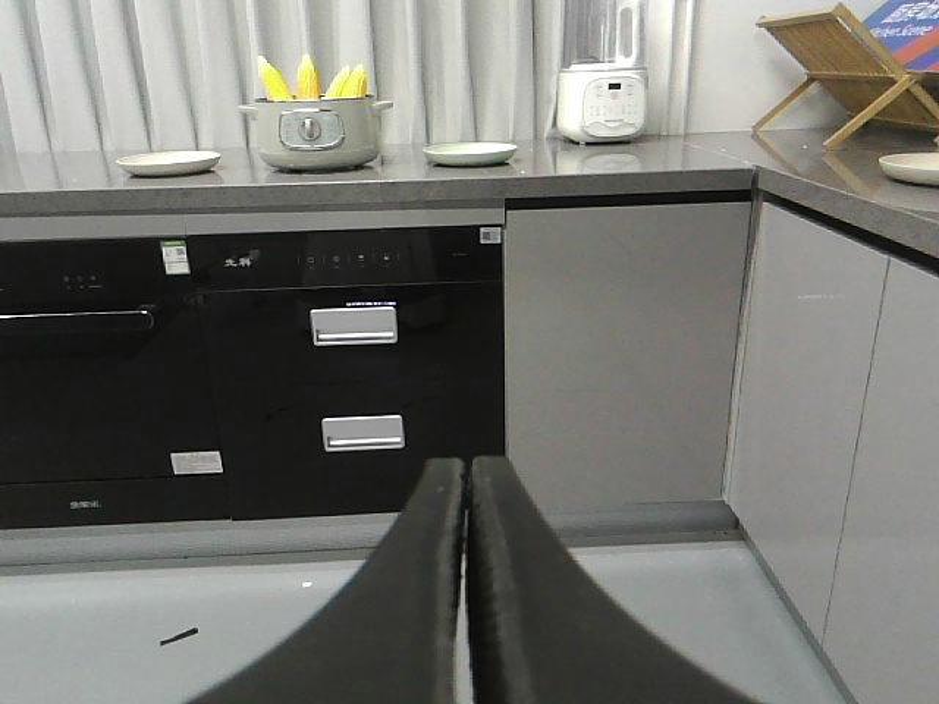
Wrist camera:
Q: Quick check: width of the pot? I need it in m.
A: 0.13 m
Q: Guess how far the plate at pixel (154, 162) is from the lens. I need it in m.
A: 1.46 m
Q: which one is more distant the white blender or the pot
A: the white blender
